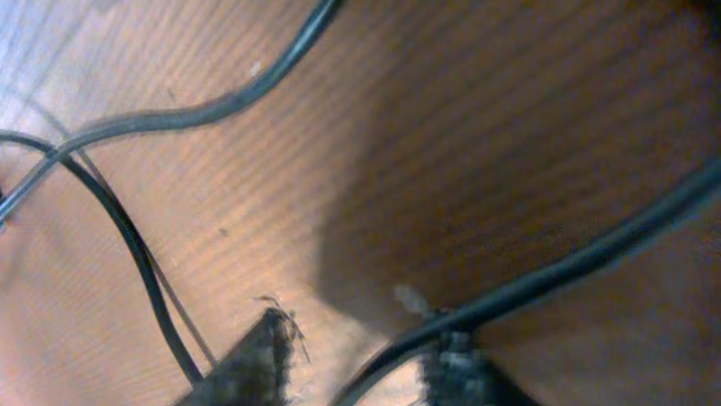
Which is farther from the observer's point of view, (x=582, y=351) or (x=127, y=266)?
(x=127, y=266)

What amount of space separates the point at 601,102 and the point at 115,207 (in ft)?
0.549

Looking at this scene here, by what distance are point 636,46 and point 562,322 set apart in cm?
4.9

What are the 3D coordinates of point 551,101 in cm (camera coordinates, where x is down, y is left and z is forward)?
(-1.7, -3.3, 7.3)

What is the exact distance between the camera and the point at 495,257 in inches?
3.33

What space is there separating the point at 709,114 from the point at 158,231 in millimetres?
155

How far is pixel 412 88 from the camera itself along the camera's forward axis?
8.6cm

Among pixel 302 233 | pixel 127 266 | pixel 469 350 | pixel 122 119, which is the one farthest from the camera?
pixel 127 266

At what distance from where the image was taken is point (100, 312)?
19.8cm

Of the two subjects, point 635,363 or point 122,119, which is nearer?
point 635,363

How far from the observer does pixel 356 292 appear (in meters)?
0.107

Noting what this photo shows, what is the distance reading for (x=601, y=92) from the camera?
0.068 m

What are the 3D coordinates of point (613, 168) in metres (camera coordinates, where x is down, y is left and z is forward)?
(-0.006, -0.041, 0.070)

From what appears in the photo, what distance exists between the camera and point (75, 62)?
15.9 cm

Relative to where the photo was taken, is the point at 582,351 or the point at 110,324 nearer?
the point at 582,351

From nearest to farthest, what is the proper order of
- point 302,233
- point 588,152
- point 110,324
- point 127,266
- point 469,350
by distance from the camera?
point 588,152 < point 469,350 < point 302,233 < point 127,266 < point 110,324

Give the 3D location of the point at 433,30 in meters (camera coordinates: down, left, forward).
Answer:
(-0.033, -0.014, 0.081)

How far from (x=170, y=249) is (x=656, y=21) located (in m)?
0.148

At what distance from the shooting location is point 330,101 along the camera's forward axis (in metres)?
0.098

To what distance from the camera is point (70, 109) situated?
16.9 cm

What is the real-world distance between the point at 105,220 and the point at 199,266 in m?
0.062

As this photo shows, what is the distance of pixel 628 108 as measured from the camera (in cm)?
6.7

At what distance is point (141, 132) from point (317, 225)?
0.261 ft
